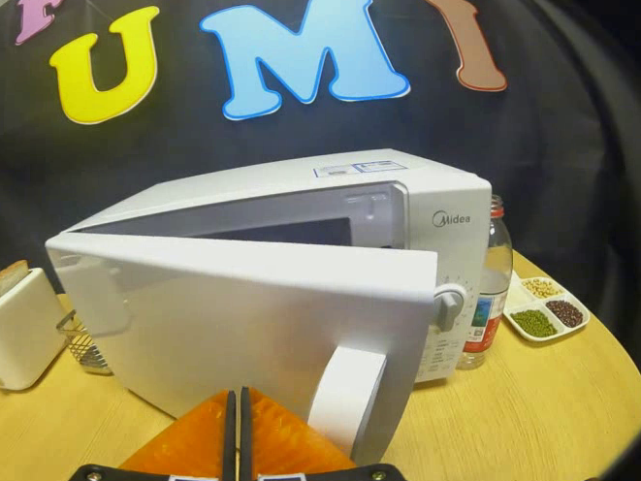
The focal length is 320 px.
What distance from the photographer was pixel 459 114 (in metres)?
0.537

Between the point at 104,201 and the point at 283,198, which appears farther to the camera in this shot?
the point at 104,201

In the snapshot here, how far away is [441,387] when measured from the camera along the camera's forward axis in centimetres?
30.3

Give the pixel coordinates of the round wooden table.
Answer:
(513, 459)

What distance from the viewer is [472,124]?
0.543m

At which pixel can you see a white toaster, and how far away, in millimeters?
[9,337], 269 millimeters

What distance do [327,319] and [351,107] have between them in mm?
530

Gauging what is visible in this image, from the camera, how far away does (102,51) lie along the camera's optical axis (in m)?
0.462

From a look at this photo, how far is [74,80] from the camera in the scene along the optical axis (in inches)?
18.69

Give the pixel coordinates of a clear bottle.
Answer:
[492,289]

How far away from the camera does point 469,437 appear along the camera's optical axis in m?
0.228

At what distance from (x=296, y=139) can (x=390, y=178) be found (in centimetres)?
37.9

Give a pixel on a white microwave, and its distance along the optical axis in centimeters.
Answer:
[435,207], 21.7 centimeters

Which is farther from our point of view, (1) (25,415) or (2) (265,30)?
(2) (265,30)

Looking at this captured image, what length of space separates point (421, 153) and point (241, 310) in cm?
54.3

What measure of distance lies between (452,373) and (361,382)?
0.923ft

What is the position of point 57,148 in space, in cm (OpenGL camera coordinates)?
(-58.3, 27.1, -52.2)

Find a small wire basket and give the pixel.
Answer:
(83, 344)

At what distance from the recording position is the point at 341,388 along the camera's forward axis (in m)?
0.108

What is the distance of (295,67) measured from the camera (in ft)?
1.674

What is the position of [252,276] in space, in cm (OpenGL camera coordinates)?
(-2.7, -1.7, -12.6)

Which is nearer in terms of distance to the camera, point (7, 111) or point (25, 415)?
point (25, 415)
